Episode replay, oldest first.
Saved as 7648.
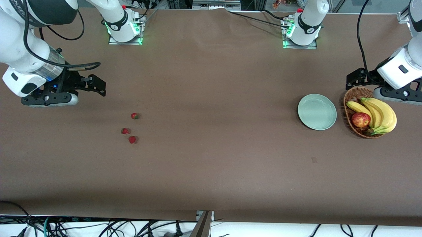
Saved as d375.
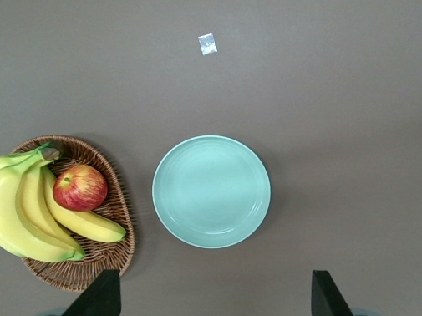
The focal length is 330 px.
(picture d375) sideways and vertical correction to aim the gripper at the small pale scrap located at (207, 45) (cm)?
Left 4 cm, up 21 cm.
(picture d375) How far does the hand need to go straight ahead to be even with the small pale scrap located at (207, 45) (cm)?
38 cm.
